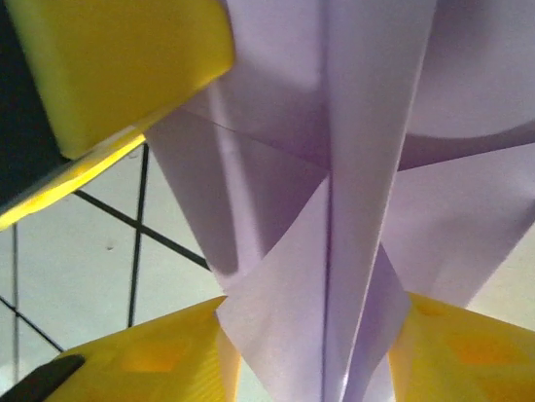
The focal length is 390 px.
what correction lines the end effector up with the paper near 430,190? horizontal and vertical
Right by 3.1 cm, up by 2.4 cm
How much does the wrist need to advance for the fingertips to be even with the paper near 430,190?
2.0 cm
